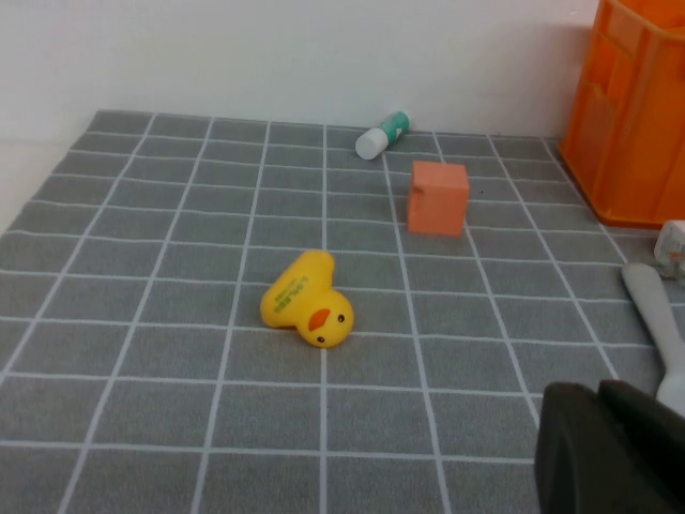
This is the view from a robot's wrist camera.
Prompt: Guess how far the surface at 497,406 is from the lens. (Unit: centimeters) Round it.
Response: Roughly 31 centimeters.

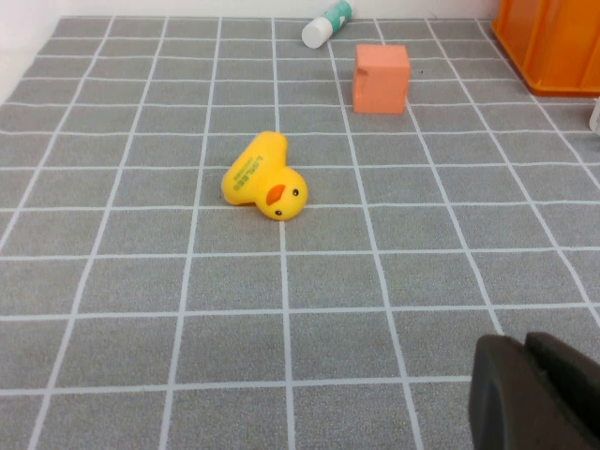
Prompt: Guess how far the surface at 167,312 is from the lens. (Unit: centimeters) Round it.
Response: Roughly 27 centimeters.

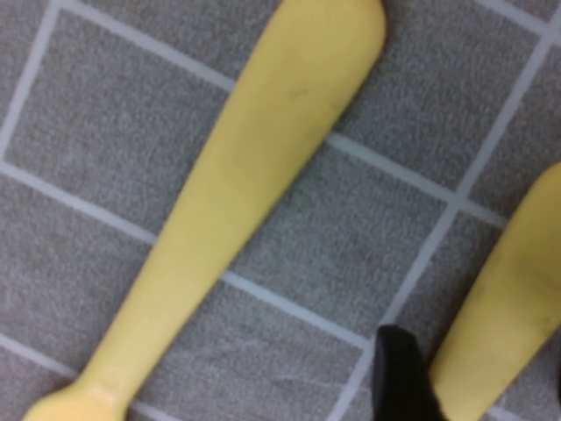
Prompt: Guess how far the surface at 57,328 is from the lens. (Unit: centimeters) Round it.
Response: Roughly 12 centimeters.

